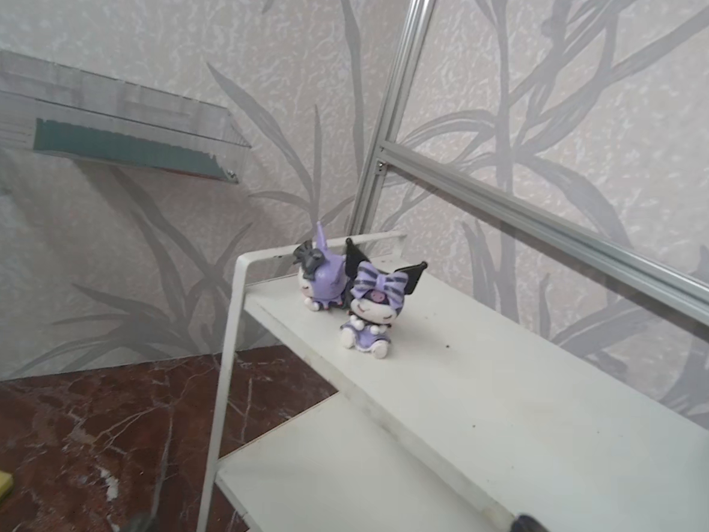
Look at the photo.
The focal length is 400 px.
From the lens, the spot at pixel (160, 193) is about 63.6 cm away.
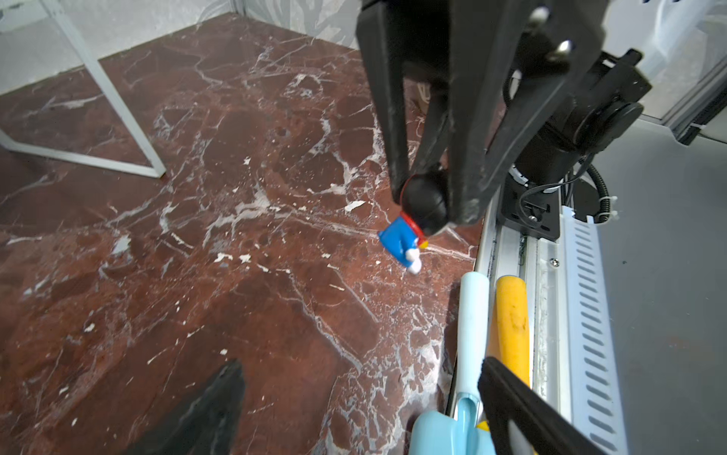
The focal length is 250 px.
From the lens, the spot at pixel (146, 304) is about 22.8 cm away.
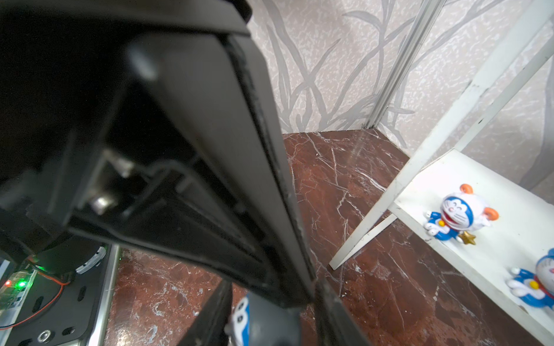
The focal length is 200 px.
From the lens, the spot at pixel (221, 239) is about 7.3 cm away.
